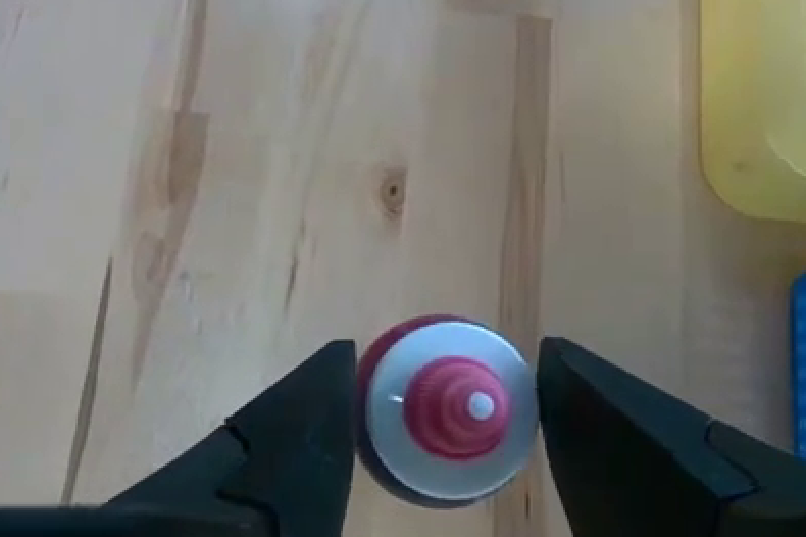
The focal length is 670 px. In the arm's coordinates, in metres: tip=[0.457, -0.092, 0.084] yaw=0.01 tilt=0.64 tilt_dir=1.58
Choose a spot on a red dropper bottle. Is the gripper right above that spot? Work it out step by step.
Red dropper bottle: at (445, 411)
Spot straight below the gripper: (464, 375)
Offset right in the picture ≈ -0.004 m
Offset up in the picture ≈ -0.006 m
Picture right, in the arm's axes = (cos(yaw), sin(yaw)) = (cos(0.01), sin(0.01)) = (1.000, 0.010)
Picture up, in the arm's axes = (-sin(yaw), cos(yaw)) = (-0.010, 1.000)
Move = offset right × picture right + offset up × picture up = -0.004 × (1.000, 0.010) + (-0.006) × (-0.010, 1.000) = (-0.004, -0.006) m
Target = tip + move = (0.457, -0.092) + (-0.004, -0.006) = (0.453, -0.098) m
Length of the move = √((-0.004)² + (-0.006)²) = 0.007 m
Lined up (within 0.02 m)? 0.007 < 0.02, so yes
